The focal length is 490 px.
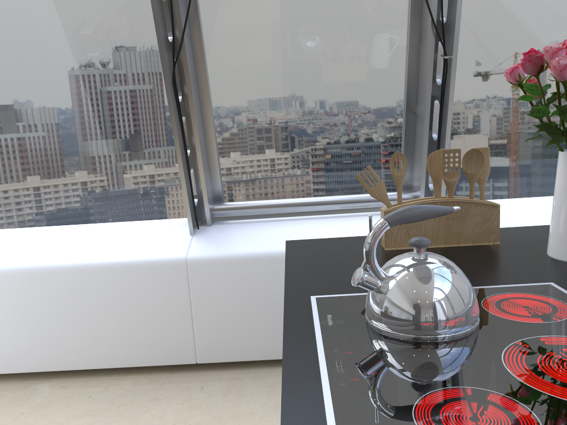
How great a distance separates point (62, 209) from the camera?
116 inches

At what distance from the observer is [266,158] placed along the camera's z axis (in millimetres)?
2819

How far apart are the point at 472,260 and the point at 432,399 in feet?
2.45

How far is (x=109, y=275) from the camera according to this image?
2.51 meters

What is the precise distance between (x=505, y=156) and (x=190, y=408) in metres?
2.17

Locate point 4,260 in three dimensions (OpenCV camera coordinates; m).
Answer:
(-1.46, 0.25, 2.58)

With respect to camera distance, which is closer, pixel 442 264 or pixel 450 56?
pixel 442 264

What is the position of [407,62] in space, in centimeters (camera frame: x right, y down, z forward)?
(65, -79, 258)

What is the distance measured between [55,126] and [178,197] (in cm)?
78

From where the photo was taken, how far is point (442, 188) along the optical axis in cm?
257

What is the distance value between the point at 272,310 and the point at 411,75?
1431 millimetres

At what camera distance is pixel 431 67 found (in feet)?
7.85

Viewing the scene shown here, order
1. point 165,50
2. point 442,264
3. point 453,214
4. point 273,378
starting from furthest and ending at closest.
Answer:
point 273,378, point 165,50, point 453,214, point 442,264

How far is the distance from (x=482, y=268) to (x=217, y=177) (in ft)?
6.01

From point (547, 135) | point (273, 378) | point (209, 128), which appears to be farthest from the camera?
point (209, 128)

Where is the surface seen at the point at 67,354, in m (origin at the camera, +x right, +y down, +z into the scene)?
(-1.14, 0.75, 2.59)

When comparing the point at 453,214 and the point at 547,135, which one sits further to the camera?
the point at 453,214

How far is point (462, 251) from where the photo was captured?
4.78 feet

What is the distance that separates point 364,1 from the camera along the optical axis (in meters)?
2.46

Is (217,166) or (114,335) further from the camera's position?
(217,166)

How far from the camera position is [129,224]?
2.99 m

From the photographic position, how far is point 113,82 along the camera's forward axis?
2.63 metres

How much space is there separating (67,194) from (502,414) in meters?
2.78
